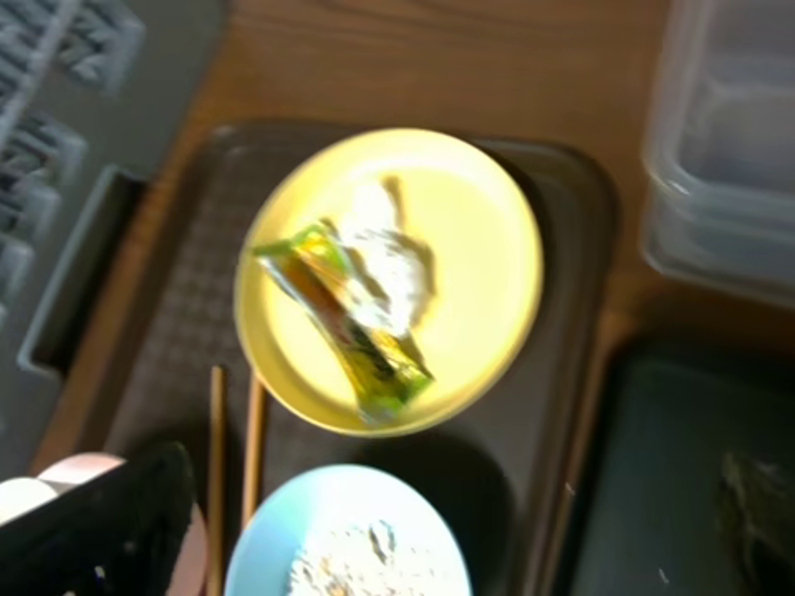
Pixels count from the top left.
To place the yellow plate @ x=467, y=214 at the bowl @ x=335, y=497, the robot would have to move it horizontally to the left in the image.
Vertical direction of the yellow plate @ x=467, y=214 from the bowl @ x=335, y=497 in the frame: up
